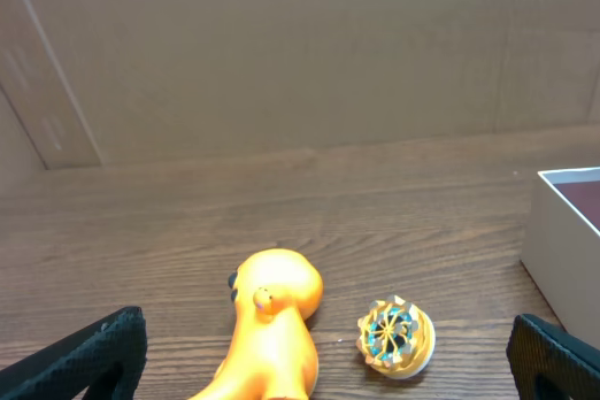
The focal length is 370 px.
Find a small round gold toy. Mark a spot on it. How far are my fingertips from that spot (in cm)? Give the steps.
Where the fingertips would meet: pixel (326, 326), depth ≈ 9.5 cm
Small round gold toy: pixel (395, 341), depth ≈ 24.6 cm
Forward = object depth - fingertip depth = 24.6 - 9.5 = 15.1 cm
Right of the fingertips ≈ 4.4 cm
Down from the fingertips ≈ 6.4 cm
Straight-line distance = √(forward² + right² + down²) = √(15.1² + 4.4² + 6.4²) = 17.0 cm
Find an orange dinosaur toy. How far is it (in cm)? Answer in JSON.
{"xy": [268, 369], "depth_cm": 20.2}
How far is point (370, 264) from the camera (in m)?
0.356
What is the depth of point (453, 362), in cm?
26.0
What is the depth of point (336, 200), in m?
0.465
